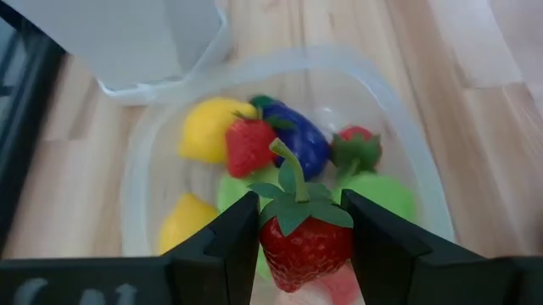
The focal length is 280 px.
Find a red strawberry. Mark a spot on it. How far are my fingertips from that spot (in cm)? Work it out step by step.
Where the fingertips would meet: at (299, 203), depth ≈ 11.0 cm
Red strawberry: at (251, 135), depth ≈ 14.8 cm
Forward = object depth - fingertip depth = 14.8 - 11.0 = 3.8 cm
Right of the fingertips ≈ -2.2 cm
Down from the fingertips ≈ -3.0 cm
Distance = sqrt(forward^2 + right^2 + down^2) = sqrt(3.8^2 + (-2.2)^2 + (-3.0)^2) = 5.3 cm
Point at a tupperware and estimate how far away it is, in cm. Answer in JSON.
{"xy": [327, 83], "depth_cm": 22.6}
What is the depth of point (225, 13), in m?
0.273
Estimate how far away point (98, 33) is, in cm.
17.1
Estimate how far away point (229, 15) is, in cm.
27.1
